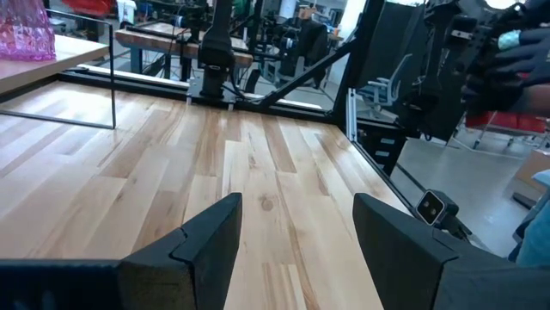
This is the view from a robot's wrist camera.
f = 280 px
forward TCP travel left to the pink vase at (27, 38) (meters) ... 0.213
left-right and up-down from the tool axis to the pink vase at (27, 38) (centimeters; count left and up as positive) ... [+26.9, +7.4]
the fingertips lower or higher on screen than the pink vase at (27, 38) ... lower
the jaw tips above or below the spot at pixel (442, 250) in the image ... above
